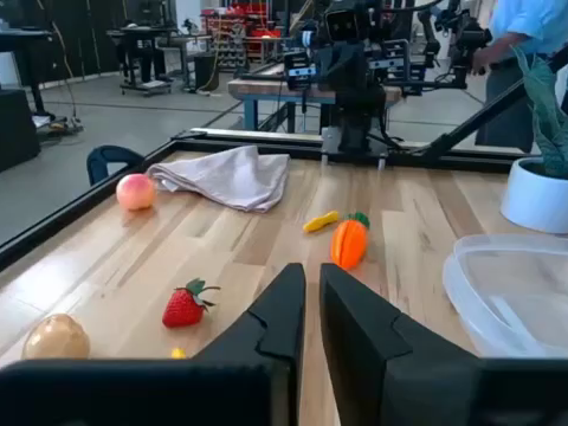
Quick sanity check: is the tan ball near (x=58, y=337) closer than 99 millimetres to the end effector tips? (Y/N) N
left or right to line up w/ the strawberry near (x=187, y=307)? left
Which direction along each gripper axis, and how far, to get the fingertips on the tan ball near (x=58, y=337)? left 172 millimetres, down 120 millimetres and forward 129 millimetres
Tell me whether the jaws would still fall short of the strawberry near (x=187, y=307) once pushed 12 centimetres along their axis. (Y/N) Y
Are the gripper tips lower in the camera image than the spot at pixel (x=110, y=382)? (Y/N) N
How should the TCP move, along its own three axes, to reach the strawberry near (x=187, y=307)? left 93 millimetres, down 130 millimetres and forward 186 millimetres
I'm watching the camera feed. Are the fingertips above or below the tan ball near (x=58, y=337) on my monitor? above
